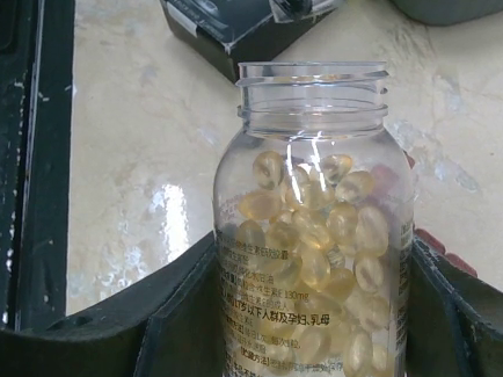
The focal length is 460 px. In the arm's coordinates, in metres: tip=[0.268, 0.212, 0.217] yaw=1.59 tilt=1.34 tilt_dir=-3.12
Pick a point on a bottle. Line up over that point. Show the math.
Bottle: pixel (314, 190)
Spot straight below the gripper: (315, 238)
Offset right in the image ≈ -0.001 m
Offset up in the image ≈ -0.008 m, ignoring height (the point only appears above the landing spot because of the viewpoint)
Image right, in the arm's axes = (cos(yaw), sin(yaw)) = (cos(1.59), sin(1.59)) = (-0.019, 1.000)
Image up, in the arm's axes = (-sin(yaw), cos(yaw)) = (-1.000, -0.019)
Move = offset right × image right + offset up × image up = -0.001 × (-0.019, 1.000) + (-0.008) × (-1.000, -0.019) = (0.008, -0.001) m
Goal = tip + move = (0.268, 0.212) + (0.008, -0.001) = (0.276, 0.211) m
Distance to move = √(0.008² + (-0.001)²) = 0.008 m
Lined up already (within 0.02 m)? 0.008 < 0.02, so yes
